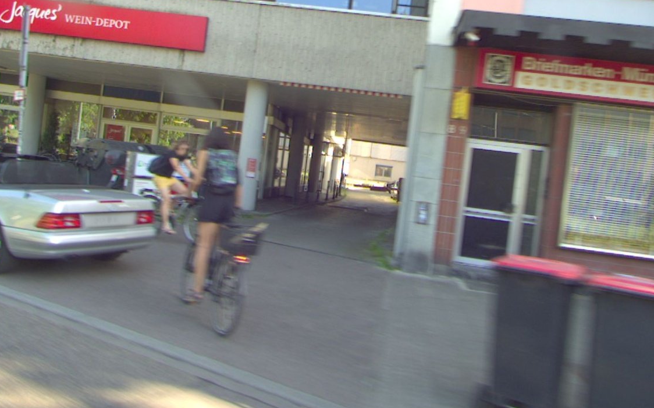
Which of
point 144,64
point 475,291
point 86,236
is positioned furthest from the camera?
point 144,64

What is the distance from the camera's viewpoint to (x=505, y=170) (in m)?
9.84

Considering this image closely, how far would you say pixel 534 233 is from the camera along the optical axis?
9.81 m

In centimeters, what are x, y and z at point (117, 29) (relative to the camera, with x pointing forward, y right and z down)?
(1528, -569, -455)

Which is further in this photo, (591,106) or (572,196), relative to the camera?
(572,196)

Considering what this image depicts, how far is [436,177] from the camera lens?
9287mm

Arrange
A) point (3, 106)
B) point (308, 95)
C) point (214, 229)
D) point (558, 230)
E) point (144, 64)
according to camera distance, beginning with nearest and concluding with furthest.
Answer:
point (214, 229)
point (558, 230)
point (144, 64)
point (308, 95)
point (3, 106)

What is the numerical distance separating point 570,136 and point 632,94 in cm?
106

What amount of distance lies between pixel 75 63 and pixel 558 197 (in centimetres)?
1379

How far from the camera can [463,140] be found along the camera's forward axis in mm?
9212

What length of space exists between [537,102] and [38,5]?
44.1ft

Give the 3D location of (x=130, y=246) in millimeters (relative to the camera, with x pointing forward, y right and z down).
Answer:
(7017, -2398, 491)

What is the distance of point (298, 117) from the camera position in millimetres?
24721

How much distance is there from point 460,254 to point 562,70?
3371mm

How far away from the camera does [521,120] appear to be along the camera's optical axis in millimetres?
12253

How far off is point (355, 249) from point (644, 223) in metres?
5.05

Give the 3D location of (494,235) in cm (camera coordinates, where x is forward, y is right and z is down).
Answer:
(990, 286, 50)

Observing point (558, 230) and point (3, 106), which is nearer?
point (558, 230)

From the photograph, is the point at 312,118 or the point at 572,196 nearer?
the point at 572,196

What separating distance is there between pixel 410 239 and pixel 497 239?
1.64m

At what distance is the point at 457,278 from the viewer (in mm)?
9285

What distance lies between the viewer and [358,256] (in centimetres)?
1042

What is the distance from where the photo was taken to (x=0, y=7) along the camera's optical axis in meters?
15.5
